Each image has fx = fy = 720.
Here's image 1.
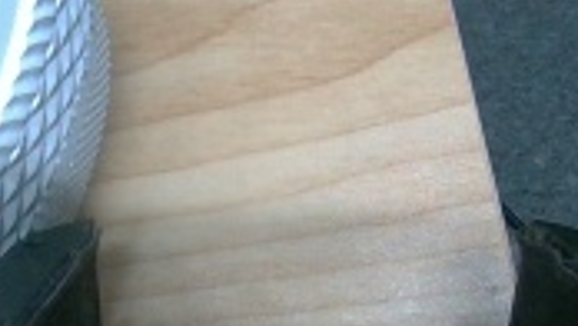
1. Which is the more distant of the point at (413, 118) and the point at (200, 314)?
The point at (413, 118)
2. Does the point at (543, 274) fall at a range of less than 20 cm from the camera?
Yes
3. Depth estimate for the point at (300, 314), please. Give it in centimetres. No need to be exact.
11 cm
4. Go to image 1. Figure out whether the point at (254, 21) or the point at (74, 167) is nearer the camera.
The point at (74, 167)
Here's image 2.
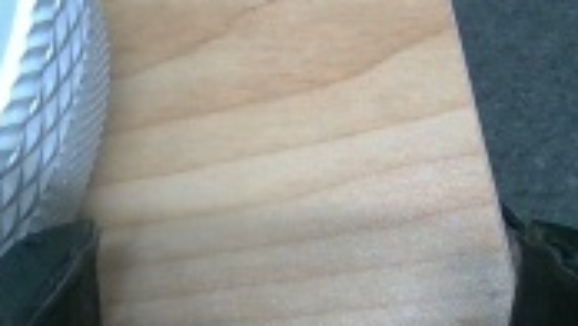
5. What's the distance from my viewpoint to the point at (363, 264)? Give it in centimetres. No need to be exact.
12 cm
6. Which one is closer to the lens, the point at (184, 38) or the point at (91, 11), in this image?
The point at (91, 11)
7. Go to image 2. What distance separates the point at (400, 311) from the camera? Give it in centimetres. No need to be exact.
11 cm
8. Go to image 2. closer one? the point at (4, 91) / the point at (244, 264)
The point at (4, 91)
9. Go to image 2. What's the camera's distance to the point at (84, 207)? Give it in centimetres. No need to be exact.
12 cm
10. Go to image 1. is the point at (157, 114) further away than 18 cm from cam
No
